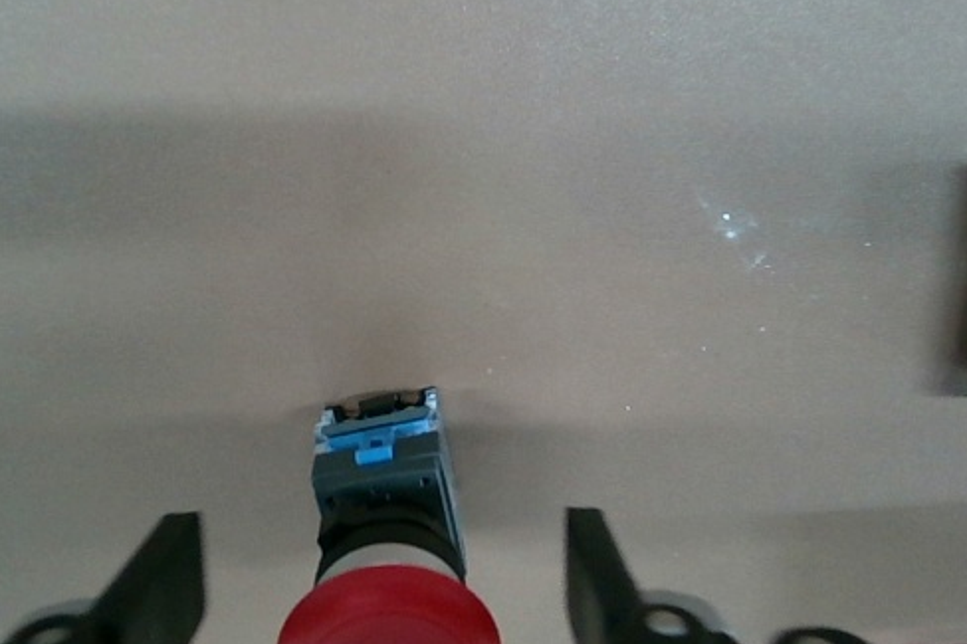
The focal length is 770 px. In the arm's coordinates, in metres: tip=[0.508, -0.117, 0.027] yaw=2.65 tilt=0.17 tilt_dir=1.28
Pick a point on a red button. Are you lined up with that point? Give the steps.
Red button: at (387, 609)
Where the gripper would land: (386, 540)
Error right in the picture ≈ 0.002 m
Error up in the picture ≈ 0.013 m, ignoring height (the point only appears below the landing spot because of the viewpoint)
Picture right, in the arm's axes = (cos(yaw), sin(yaw)) = (cos(2.65), sin(2.65)) = (-0.882, 0.472)
Picture up, in the arm's axes = (-sin(yaw), cos(yaw)) = (-0.472, -0.882)
Move = error right × picture right + error up × picture up = 0.002 × (-0.882, 0.472) + 0.013 × (-0.472, -0.882) = (-0.008, -0.011) m
Goal = tip + move = (0.508, -0.117) + (-0.008, -0.011) = (0.500, -0.128) m
Length of the move = √((-0.008)² + (-0.011)²) = 0.014 m
Lined up (within 0.02 m)? 0.014 < 0.02, so yes
